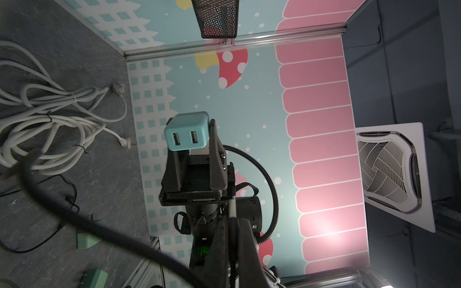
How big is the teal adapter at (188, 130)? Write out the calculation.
Physical size ≈ 4.4 cm
Edges: (164, 133), (208, 129)
Apparent size = sqrt((208 - 164)^2 + (133 - 129)^2) = 44 px
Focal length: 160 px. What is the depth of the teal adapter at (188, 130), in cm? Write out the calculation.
Depth = focal length * physical size / apparent size = 160 * 4.4 / 44 = 16.0 cm
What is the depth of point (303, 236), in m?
0.704
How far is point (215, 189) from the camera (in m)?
0.203
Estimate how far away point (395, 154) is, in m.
1.611
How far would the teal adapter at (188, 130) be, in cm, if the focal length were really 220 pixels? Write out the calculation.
Depth = focal length * physical size / apparent size = 220 * 4.4 / 44 = 22.0 cm
